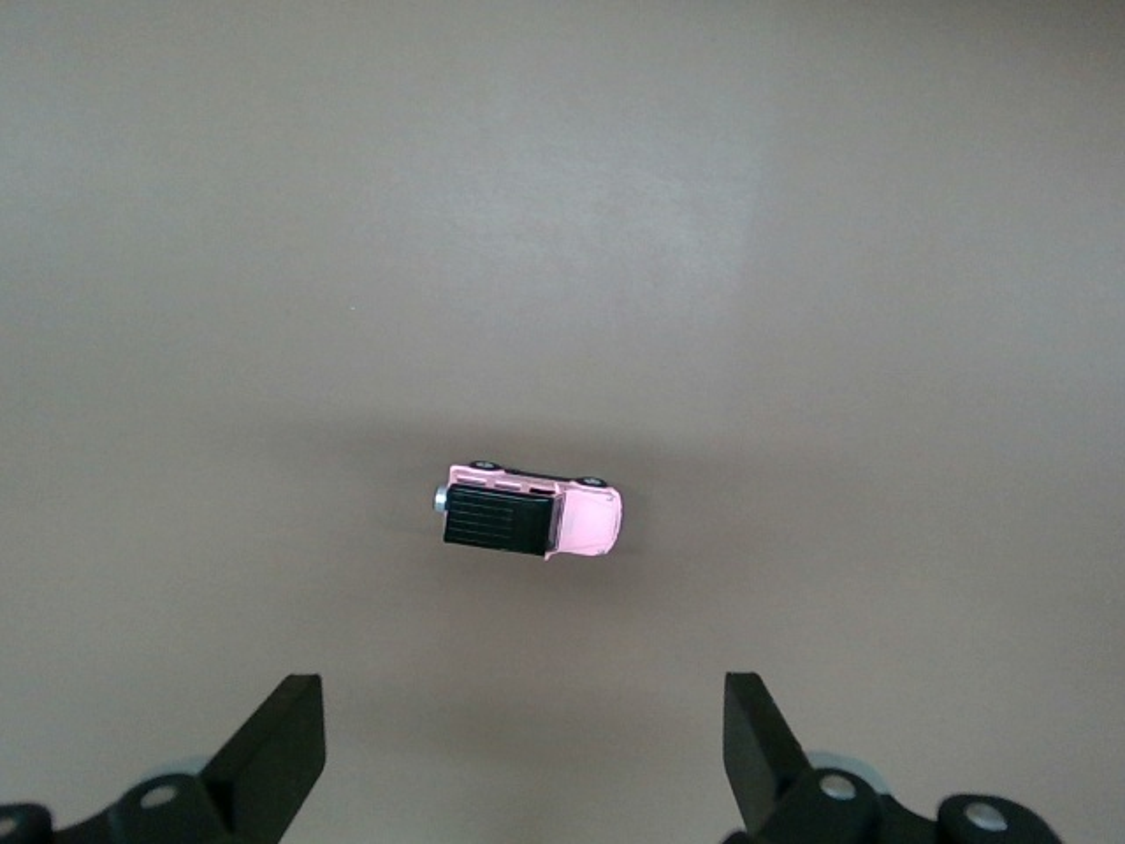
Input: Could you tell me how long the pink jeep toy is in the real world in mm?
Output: ~130 mm.
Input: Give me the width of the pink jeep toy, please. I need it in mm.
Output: ~54 mm.
